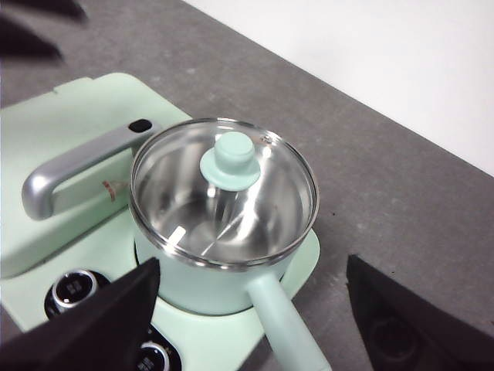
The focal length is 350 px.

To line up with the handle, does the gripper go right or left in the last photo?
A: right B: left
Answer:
B
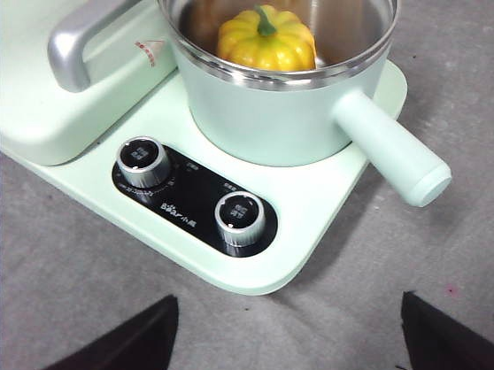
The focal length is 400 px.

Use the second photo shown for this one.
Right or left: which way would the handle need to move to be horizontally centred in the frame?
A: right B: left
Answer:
B
